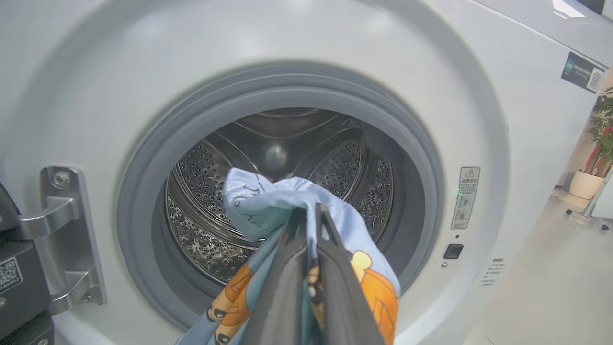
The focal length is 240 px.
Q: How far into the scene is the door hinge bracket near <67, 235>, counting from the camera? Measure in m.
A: I'd say 0.169 metres.
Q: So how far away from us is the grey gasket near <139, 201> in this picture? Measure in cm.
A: That's 16.7 centimetres.
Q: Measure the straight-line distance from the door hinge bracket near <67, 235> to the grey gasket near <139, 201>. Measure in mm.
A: Somewhere around 68 millimetres.
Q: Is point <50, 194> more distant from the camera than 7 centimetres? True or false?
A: True
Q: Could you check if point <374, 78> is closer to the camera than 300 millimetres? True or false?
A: True
